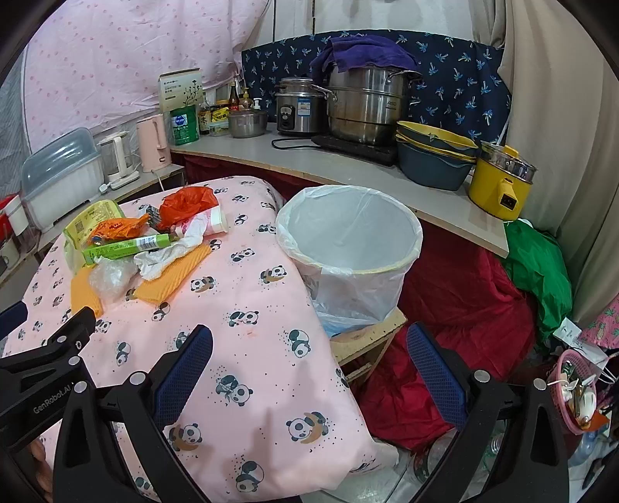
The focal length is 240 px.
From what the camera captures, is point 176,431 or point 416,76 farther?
point 416,76

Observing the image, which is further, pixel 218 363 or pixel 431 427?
pixel 431 427

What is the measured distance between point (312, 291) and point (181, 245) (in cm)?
21.1

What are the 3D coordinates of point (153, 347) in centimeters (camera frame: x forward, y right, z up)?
(22.5, -18.7, -10.3)

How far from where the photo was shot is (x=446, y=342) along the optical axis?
664 millimetres

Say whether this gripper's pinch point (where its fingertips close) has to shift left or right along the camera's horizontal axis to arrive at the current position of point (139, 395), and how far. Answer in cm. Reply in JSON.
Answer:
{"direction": "left", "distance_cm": 5.7}

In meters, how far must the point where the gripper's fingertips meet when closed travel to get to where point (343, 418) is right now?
0.127

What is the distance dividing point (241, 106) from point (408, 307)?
1265 mm

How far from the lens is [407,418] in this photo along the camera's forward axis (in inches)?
25.25

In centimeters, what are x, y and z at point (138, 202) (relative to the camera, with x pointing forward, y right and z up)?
(52.7, -47.9, 16.0)

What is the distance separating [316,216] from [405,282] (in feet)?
1.139

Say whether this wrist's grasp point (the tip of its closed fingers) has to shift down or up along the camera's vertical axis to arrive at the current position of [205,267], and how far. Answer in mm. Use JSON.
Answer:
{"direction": "up", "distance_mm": 25}

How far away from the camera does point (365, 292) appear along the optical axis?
33.9 centimetres

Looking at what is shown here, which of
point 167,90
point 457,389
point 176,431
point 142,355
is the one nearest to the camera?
point 457,389

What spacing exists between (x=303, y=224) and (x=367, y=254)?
17.3 centimetres

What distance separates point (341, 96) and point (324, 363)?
70.3 cm

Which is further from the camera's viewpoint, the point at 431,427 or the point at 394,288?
the point at 431,427

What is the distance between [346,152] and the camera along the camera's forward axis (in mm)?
700

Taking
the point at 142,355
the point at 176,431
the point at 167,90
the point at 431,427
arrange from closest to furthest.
the point at 176,431
the point at 142,355
the point at 431,427
the point at 167,90

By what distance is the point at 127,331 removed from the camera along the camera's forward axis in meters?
0.235

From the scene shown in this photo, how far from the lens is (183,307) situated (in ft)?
0.909

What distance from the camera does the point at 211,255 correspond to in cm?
35.7

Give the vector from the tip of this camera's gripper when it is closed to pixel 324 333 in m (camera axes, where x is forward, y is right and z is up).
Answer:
(0.133, 0.014, -0.046)

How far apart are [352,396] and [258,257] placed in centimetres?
22.8

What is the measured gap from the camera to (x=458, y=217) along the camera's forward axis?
43.5 centimetres

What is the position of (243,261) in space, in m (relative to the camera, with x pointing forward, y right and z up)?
(0.339, -0.099, -0.002)

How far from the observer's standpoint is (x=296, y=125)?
84.7 centimetres
